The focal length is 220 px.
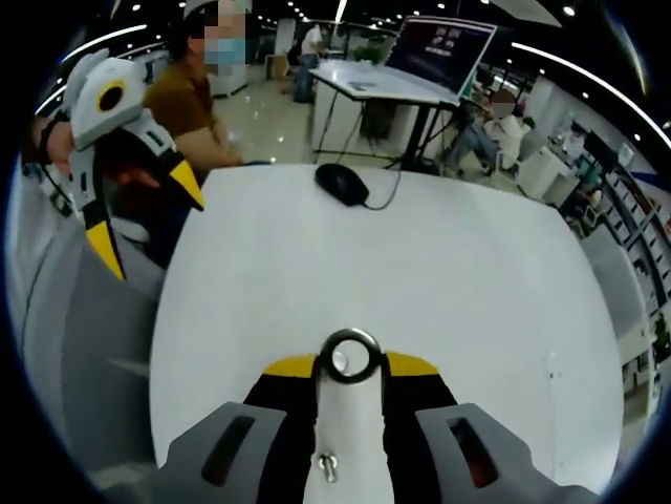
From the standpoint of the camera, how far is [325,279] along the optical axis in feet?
0.91

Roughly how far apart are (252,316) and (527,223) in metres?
0.66

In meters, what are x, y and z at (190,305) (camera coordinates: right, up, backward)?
(-0.192, -0.062, -0.226)

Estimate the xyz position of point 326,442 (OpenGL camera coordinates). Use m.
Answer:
(-0.017, -0.187, -0.164)

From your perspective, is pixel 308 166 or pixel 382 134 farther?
pixel 382 134

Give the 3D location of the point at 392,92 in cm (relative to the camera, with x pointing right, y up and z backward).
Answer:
(8.9, 29.7, -31.9)

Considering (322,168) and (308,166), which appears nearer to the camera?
(322,168)

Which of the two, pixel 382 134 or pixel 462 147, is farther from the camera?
pixel 382 134

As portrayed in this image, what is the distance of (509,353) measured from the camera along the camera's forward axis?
0.776ft

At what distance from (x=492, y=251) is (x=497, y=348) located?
18.9 cm

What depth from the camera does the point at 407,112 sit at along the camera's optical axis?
1.65 meters

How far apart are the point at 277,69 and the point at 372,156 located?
3.52 metres

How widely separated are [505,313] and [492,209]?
0.28 m

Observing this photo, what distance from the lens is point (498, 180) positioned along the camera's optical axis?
1673mm

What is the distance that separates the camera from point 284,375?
7.9 cm

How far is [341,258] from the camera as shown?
298mm

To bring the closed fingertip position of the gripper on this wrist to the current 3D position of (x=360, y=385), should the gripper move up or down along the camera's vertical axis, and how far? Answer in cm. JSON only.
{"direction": "down", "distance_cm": 7.5}

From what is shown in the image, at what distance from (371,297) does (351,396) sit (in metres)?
0.12

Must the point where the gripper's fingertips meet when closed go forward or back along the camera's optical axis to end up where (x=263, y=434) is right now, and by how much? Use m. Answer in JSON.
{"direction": "back", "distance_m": 0.083}

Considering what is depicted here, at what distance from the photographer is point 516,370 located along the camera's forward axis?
0.22m

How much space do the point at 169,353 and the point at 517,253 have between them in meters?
0.61

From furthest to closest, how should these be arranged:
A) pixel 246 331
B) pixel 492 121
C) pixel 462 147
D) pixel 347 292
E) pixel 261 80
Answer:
1. pixel 261 80
2. pixel 462 147
3. pixel 492 121
4. pixel 347 292
5. pixel 246 331

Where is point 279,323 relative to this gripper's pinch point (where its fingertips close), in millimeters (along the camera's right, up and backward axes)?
(-76, -15, -109)

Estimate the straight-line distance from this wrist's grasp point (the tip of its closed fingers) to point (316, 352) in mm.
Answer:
110

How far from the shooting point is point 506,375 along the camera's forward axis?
0.22 m

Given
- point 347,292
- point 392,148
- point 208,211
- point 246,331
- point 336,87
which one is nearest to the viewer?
point 246,331

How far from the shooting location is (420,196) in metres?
0.41
